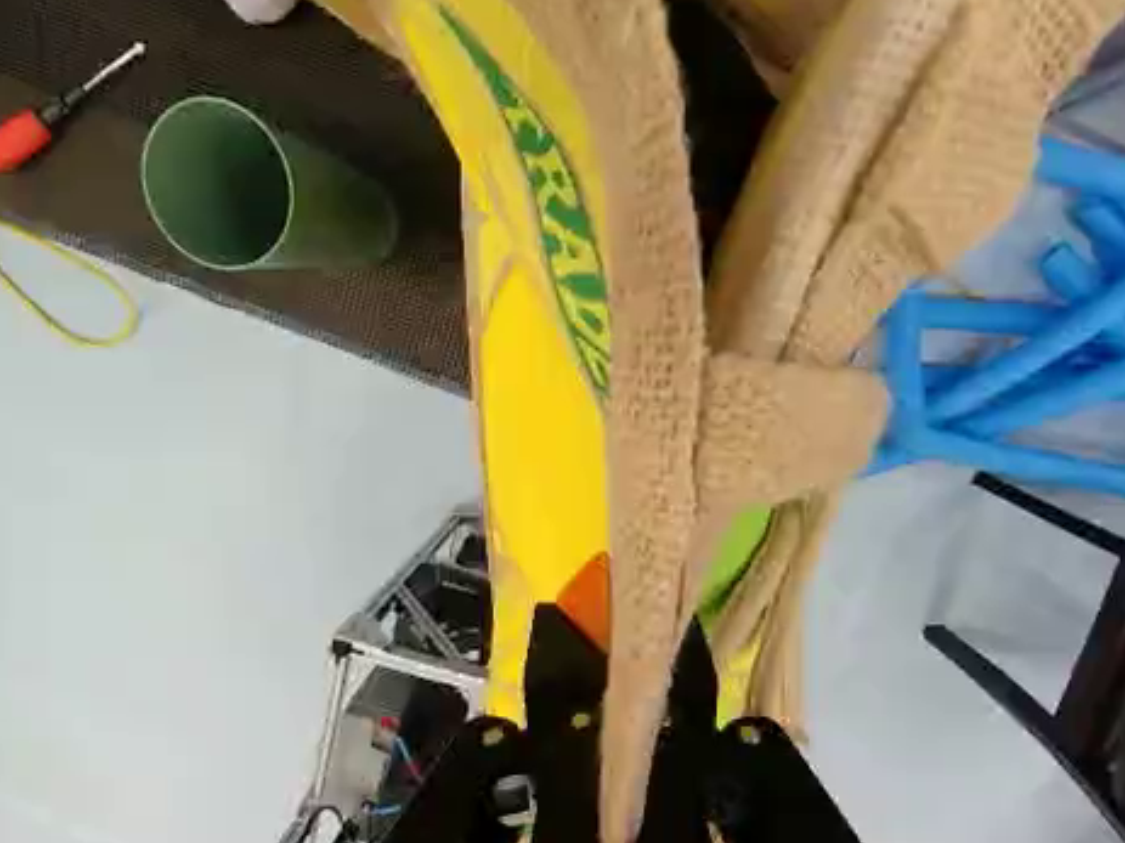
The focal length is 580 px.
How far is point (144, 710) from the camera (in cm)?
137.8
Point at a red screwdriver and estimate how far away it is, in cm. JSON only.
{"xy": [25, 134], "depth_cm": 44.6}
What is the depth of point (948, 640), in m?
1.211
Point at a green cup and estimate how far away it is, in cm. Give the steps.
Pixel: (241, 195)
Edge pixels: (228, 270), (297, 139)
Size in the image = √((297 - 228)² + (270 - 139)²) = 148 px
Real size ≈ 8.9 cm
Depth = focal length × real size / size in the image = 580 × 8.9 / 148 = 34.9 cm
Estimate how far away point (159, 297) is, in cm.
112.0
